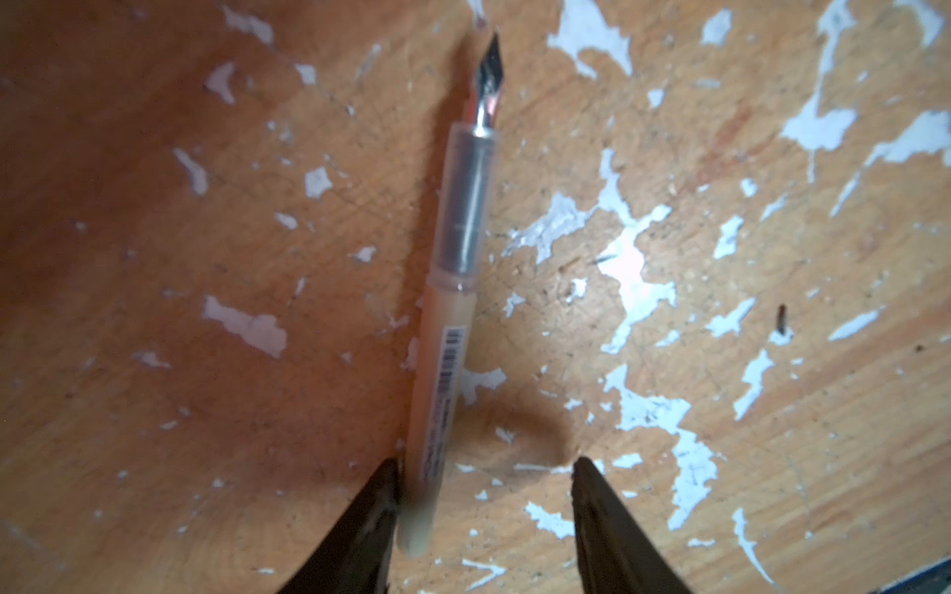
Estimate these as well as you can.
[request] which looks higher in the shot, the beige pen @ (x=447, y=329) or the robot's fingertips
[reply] the beige pen @ (x=447, y=329)
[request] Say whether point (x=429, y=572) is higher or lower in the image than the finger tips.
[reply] lower
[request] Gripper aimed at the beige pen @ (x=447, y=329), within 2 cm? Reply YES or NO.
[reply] NO
